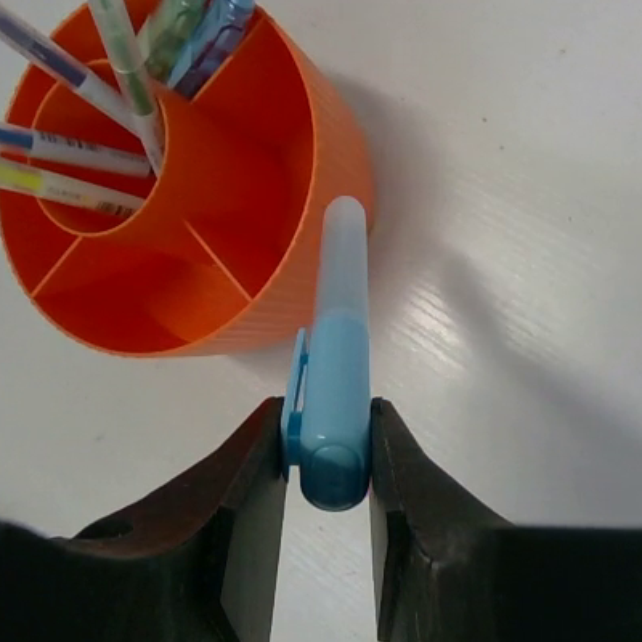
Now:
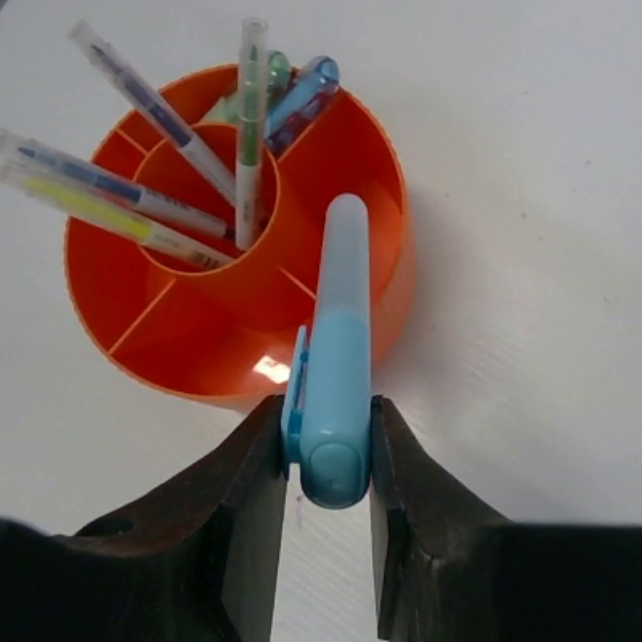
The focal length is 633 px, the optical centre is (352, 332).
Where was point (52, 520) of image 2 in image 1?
[45, 434]
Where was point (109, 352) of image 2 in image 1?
[33, 295]
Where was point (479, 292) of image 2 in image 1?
[434, 213]
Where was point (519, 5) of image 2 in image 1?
out of view
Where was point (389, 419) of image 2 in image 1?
on the gripper
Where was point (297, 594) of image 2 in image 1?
hidden
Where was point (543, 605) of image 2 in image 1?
on the gripper
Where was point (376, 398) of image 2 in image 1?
on the gripper
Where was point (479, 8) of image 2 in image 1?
out of view
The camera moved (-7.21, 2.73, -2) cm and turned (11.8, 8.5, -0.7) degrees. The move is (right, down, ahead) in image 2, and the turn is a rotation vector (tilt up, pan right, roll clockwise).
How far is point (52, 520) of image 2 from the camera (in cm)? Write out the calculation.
Same point in image 1: (45, 434)
Lens distortion: small
Without the rotation = (45, 434) rotated by (-11.8, -8.5, 0.7) degrees = (-107, 586)
Parallax in x = -107 - 52 = -159 px
Pixels from centre = -107 - 352 = -459 px
Depth = (focal length * move right - pixels from centre * move ahead) / parallax = (633 * (-7.21) - (-459) * (-2)) / (-159) = (-4563.93 - 918) / (-159) = -5481.93 / (-159) = 34.5 cm
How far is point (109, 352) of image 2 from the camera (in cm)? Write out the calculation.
Same point in image 1: (33, 295)
Lens distortion: small
Without the rotation = (33, 295) rotated by (-11.8, -8.5, 0.7) degrees = (-99, 424)
Parallax in x = -99 - 109 = -208 px
Pixels from centre = -99 - 352 = -451 px
Depth = (focal length * move right - pixels from centre * move ahead) / parallax = (633 * (-7.21) - (-451) * (-2)) / (-208) = (-4563.93 - 902) / (-208) = -5465.93 / (-208) = 26.3 cm
